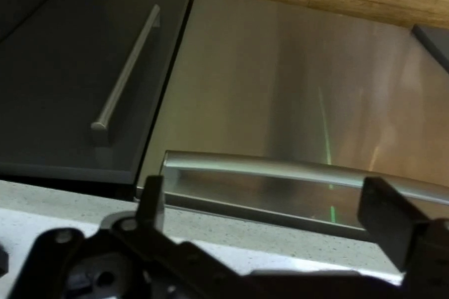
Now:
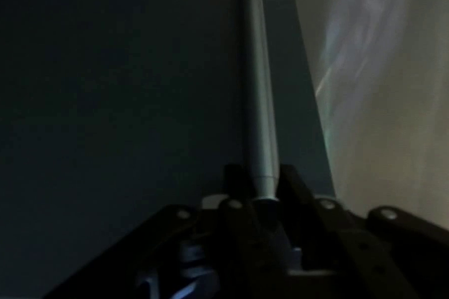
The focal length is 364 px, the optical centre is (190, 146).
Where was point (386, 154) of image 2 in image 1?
[261, 119]
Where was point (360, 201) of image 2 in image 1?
[227, 141]
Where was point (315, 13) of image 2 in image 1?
[236, 45]
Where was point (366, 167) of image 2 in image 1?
[241, 125]
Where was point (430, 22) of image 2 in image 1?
[344, 45]
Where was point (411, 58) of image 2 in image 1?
[312, 68]
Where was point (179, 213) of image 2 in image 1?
on the gripper
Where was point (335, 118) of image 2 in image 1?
[226, 100]
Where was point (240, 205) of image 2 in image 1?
on the gripper
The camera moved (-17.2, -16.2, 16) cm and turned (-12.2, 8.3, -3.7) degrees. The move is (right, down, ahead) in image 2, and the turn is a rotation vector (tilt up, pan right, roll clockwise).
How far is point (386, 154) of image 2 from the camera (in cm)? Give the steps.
Match in image 1: (261, 119)
Lens distortion: small
With the camera's turn undone = (261, 119) rotated by (12.2, -8.3, 3.7) degrees = (213, 43)
Disparity in x = 213 - 386 = -173 px
Pixels from centre = 213 - 190 = 23 px
Depth = (focal length · move right - pixels from centre · move ahead) / disparity = (364 · (-17.2) - 23 · 16) / (-173) = (-6260.8 - 368) / (-173) = -6628.8 / (-173) = 38.3 cm
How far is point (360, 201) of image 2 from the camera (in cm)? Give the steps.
Match in image 1: (227, 141)
Lens distortion: small
With the camera's turn undone = (227, 141) rotated by (12.2, -8.3, 3.7) degrees = (177, 63)
Disparity in x = 177 - 360 = -183 px
Pixels from centre = 177 - 190 = -13 px
Depth = (focal length · move right - pixels from centre · move ahead) / disparity = (364 · (-17.2) - (-13) · 16) / (-183) = (-6260.8 - (-208)) / (-183) = -6052.8 / (-183) = 33.1 cm
